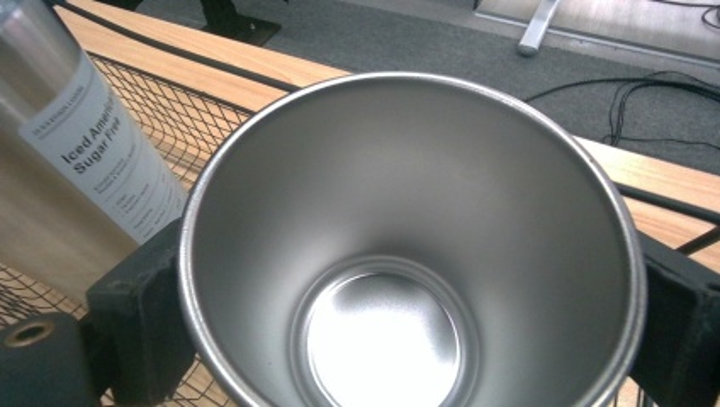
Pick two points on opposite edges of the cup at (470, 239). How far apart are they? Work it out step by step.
Actual size: about 8.1 cm
Edge pixels: (180, 239), (637, 239)
Apparent size = 637 - 180 = 457 px
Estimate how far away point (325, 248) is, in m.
0.107
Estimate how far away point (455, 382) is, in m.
0.098
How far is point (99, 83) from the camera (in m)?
0.153
